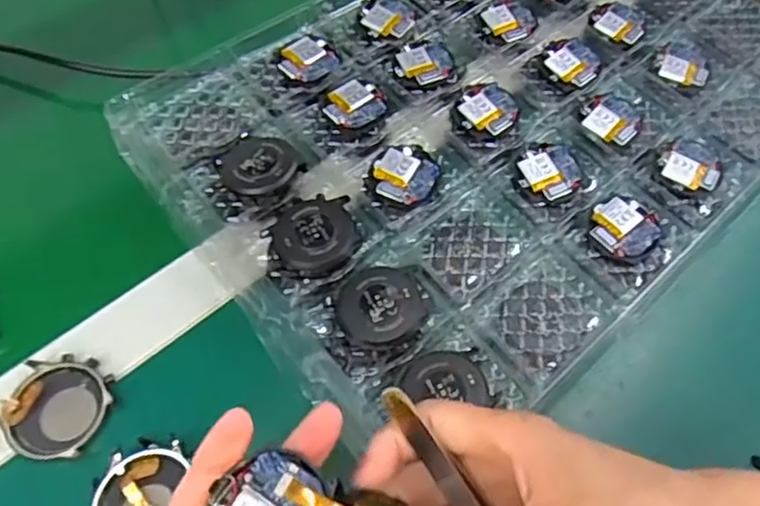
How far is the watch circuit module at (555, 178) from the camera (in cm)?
40.1
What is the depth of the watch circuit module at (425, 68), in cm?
44.3
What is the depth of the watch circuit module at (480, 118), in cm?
42.3
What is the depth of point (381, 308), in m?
0.34
